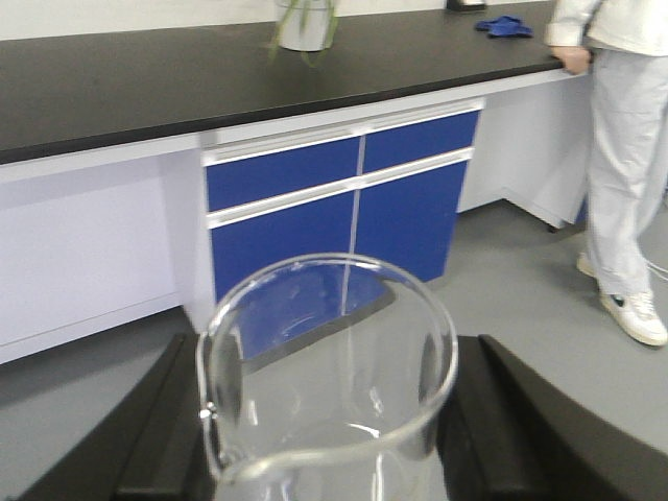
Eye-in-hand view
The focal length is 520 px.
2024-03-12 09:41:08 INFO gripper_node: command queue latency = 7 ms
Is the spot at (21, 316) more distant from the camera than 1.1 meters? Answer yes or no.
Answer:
Yes.
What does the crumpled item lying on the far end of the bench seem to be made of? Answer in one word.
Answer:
Fabric
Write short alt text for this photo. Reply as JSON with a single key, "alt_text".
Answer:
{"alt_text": "A gripper's view of a room with a long lab-style bench, cupboards beneath it and a person standing at the far end."}
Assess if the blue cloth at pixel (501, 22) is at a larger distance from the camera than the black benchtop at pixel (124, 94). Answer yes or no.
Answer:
Yes.
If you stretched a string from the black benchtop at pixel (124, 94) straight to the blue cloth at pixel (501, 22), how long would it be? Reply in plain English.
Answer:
As the crow flies, the black benchtop at pixel (124, 94) to the blue cloth at pixel (501, 22) is 1.19 meters.
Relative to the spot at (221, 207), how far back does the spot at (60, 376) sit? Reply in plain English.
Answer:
The additional distance from the camera to the spot at (60, 376), beyond the spot at (221, 207), is 0.30 meters.
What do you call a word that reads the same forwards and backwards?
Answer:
A palindrome
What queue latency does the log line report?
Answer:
7 ms
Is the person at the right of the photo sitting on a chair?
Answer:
No, the person is standing.
